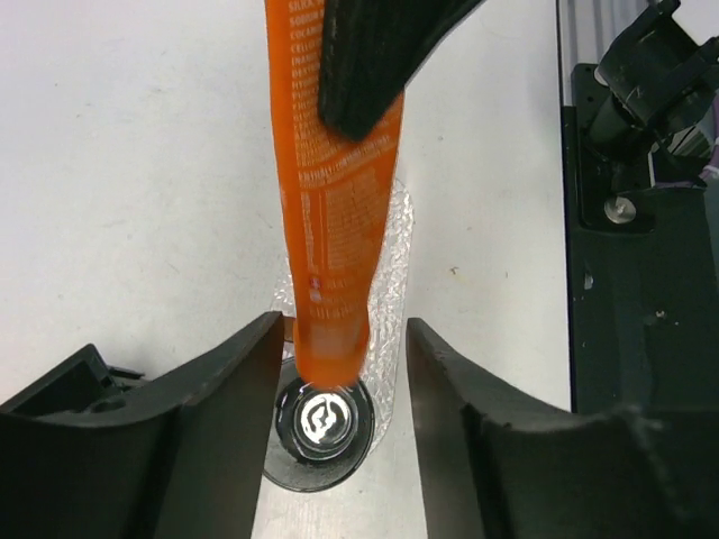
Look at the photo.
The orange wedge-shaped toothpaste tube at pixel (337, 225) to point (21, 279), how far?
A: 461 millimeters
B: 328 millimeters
A: 461 millimeters
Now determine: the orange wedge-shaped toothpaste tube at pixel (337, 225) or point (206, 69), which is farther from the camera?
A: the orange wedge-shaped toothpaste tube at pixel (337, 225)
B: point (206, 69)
B: point (206, 69)
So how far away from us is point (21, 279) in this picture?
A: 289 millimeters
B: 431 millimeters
B: 431 millimeters
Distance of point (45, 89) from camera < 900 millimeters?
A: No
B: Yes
B: Yes
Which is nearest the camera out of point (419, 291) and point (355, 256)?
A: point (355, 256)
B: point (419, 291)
A: point (355, 256)
